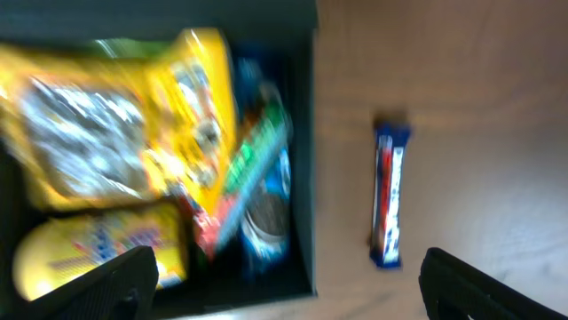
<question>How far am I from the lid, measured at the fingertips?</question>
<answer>That's about 165 mm.</answer>
